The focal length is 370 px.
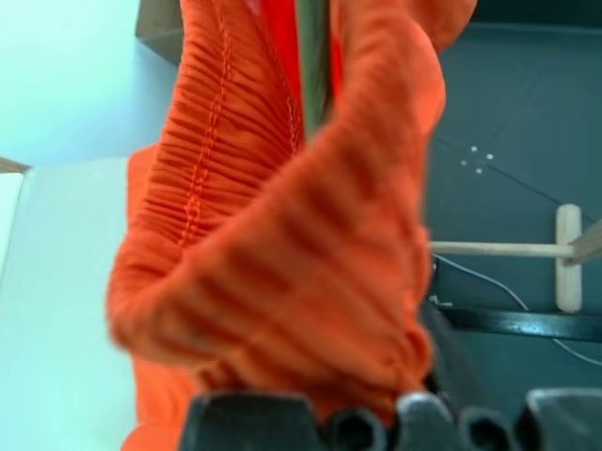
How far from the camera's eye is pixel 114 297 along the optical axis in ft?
0.28

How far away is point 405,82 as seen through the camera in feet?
0.22

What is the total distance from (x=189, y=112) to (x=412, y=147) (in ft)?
0.25

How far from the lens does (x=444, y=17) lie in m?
0.09

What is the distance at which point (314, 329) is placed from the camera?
0.199ft

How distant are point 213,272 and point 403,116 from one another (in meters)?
0.04

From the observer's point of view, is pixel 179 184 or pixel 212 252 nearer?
pixel 212 252

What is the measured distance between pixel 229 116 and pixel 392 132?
67mm

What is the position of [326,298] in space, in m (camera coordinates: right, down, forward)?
(0.005, 0.012, 0.061)

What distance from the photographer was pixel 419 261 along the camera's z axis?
7.3cm

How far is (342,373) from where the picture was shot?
6.4cm

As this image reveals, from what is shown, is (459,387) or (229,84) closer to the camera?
(459,387)

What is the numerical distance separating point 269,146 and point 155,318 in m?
0.07

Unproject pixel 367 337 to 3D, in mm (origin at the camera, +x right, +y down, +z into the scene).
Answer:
(12, 19, 63)

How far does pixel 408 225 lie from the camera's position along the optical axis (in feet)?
0.22

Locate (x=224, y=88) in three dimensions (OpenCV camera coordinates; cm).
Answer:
(-2.2, -4.3, 11.6)

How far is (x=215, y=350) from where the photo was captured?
62 millimetres

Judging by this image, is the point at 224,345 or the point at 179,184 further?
the point at 179,184

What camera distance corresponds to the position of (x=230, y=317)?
0.199 ft

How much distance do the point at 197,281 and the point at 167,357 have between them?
0.01 meters
